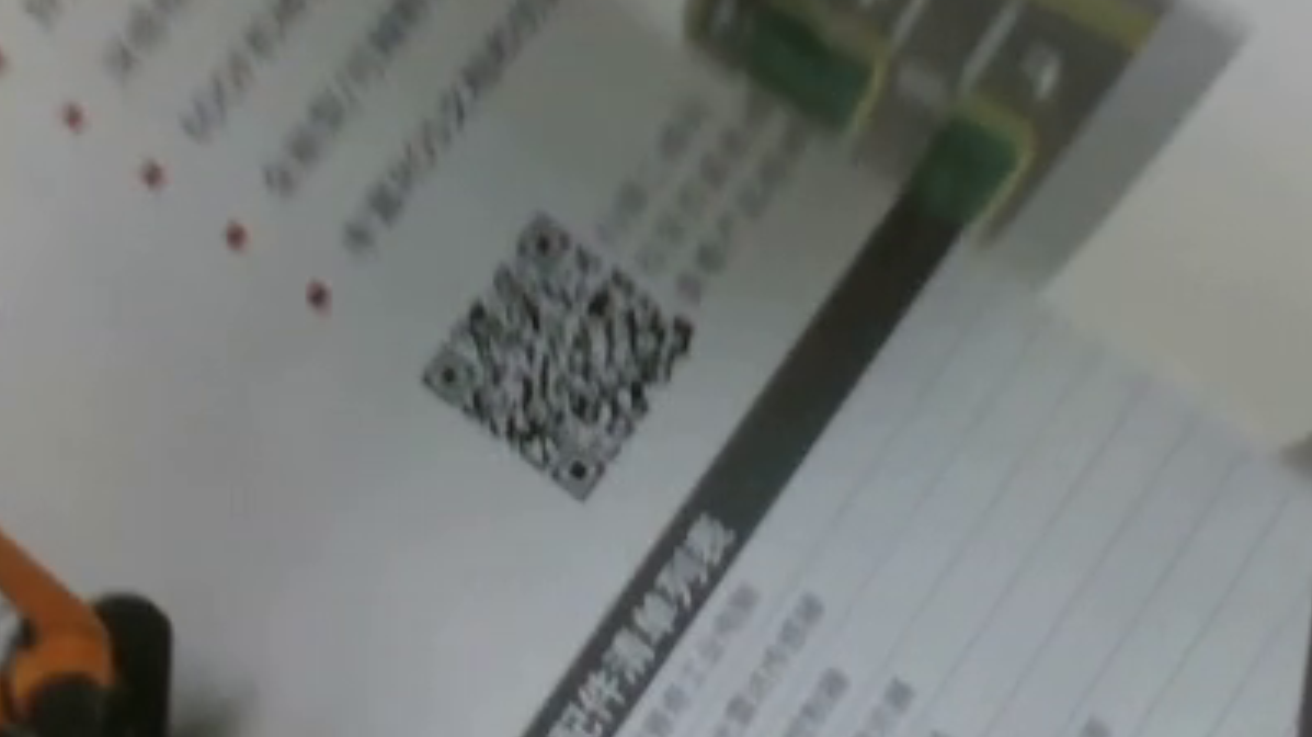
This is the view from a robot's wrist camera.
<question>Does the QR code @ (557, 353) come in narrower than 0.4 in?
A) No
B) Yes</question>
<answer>A) No</answer>
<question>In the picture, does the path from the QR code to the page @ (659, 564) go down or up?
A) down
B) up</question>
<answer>A) down</answer>
